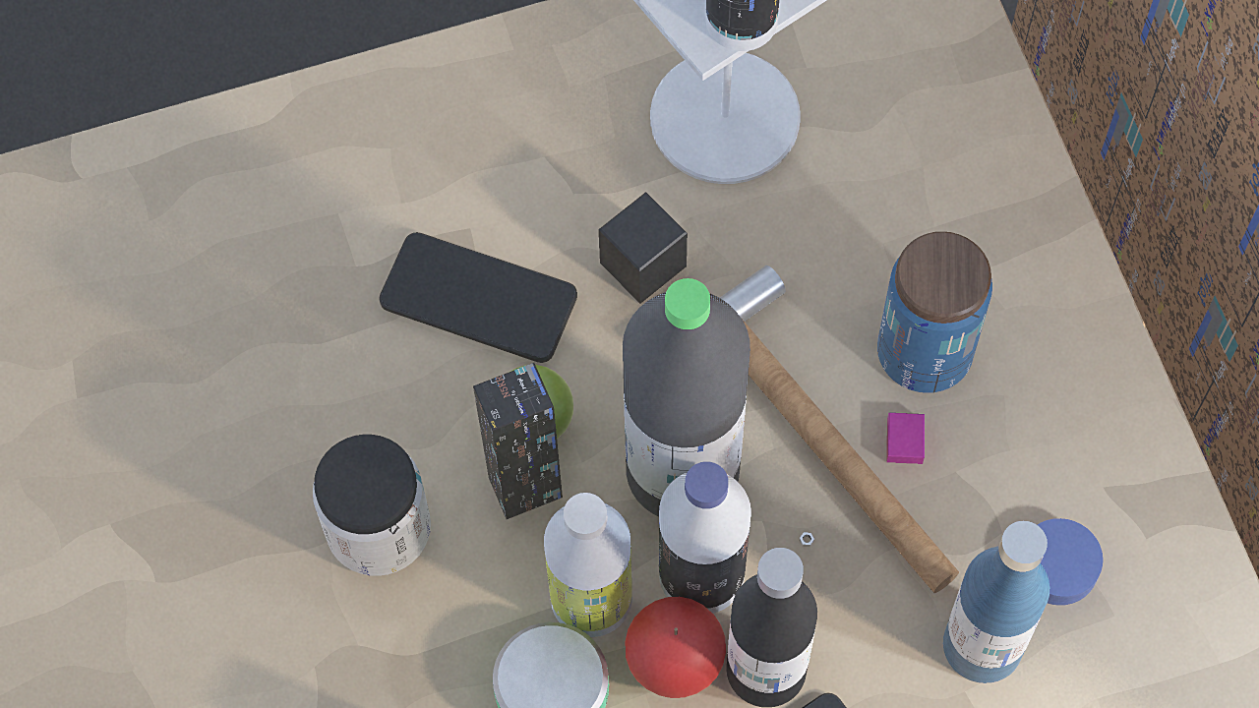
> I want to know how far the block located at (905, 438) is from the camera. Use m.
1.94
> The surface at (503, 343) — depth? Use m.
1.98
> Estimate the camera's range to the cylinder located at (1070, 560). Use m.
1.89
> Tell me the distance between the cylinder located at (1070, 560) and the block located at (905, 438). Use m.
0.16
> What's the spatial distance between the bottle located at (771, 631) and the jar located at (934, 312)? Use m.
0.28
